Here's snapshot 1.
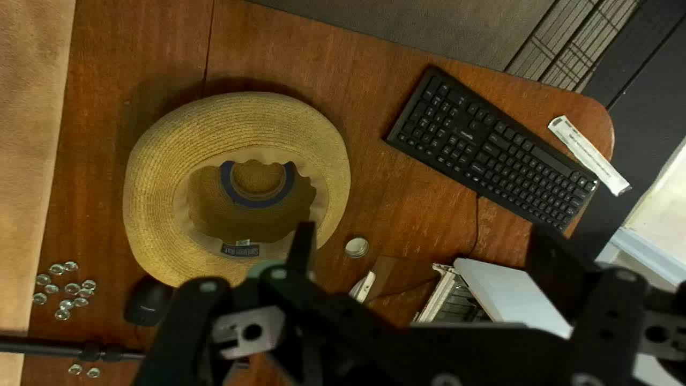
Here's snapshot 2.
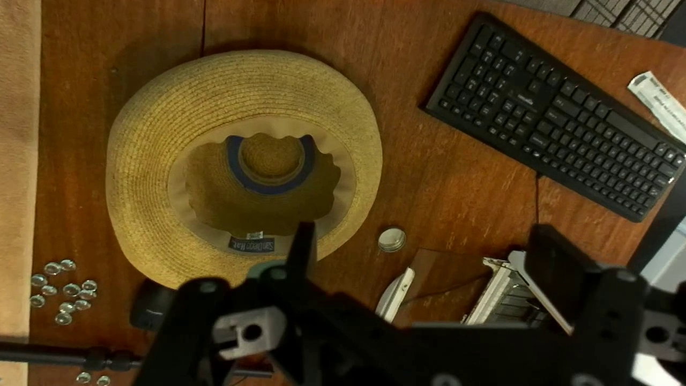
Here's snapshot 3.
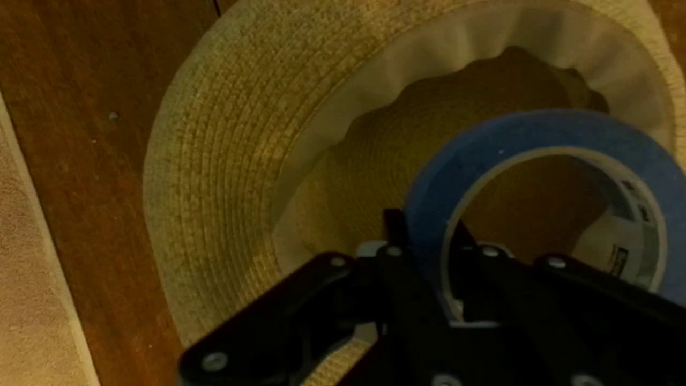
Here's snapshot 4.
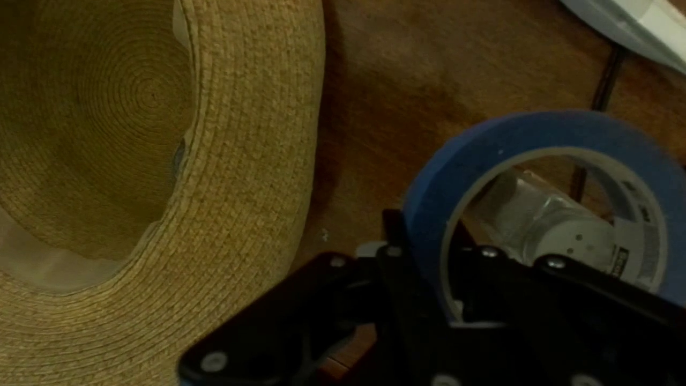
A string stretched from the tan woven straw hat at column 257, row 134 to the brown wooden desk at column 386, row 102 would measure 117 millimetres.
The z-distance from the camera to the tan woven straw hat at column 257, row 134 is 185 millimetres.
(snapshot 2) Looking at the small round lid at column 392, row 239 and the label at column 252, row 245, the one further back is the small round lid.
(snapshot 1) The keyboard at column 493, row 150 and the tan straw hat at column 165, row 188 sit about 520 millimetres from each other.
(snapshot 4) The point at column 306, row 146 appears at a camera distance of 198 millimetres.
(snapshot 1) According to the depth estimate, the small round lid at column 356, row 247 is 721 millimetres from the camera.
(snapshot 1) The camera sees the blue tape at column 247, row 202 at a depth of 627 millimetres.
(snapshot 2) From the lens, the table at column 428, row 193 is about 587 millimetres away.
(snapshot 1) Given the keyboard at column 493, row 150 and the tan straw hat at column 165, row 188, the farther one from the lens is the keyboard.
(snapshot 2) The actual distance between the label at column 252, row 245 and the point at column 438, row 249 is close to 307 millimetres.
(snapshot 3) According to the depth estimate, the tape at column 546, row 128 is 141 millimetres from the camera.
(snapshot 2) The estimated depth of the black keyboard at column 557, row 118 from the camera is 552 millimetres.
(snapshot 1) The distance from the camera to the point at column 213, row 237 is 579 millimetres.
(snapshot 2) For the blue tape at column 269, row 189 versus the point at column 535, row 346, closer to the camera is the point at column 535, row 346.
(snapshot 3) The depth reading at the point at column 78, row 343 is 332 millimetres.
